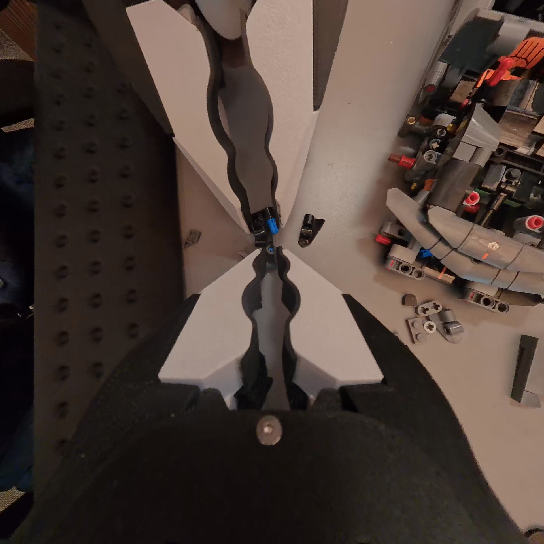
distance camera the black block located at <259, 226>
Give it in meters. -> 0.140
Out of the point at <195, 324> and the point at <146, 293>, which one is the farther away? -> point at <146, 293>
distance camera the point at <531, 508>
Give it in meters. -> 0.133
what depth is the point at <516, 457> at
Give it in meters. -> 0.137
